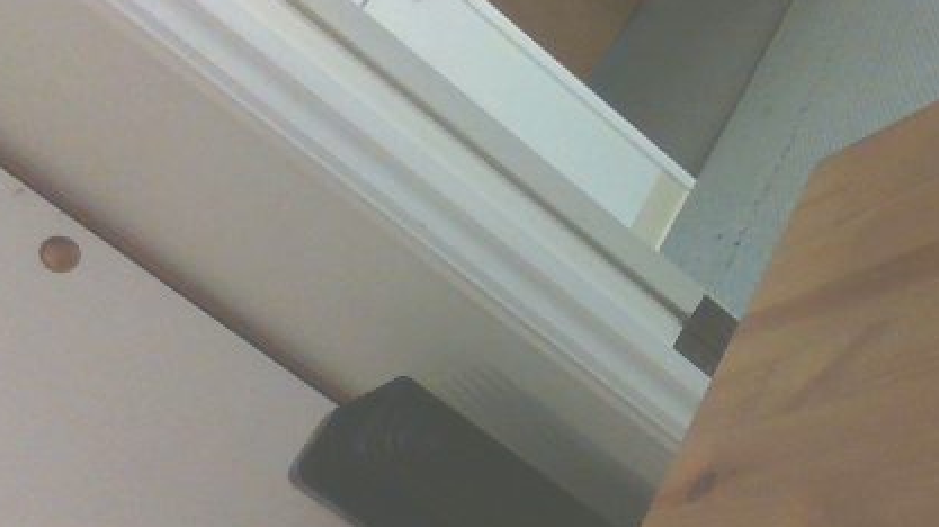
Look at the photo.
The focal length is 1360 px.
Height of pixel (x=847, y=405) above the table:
0.0 centimeters
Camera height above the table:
30.3 centimeters
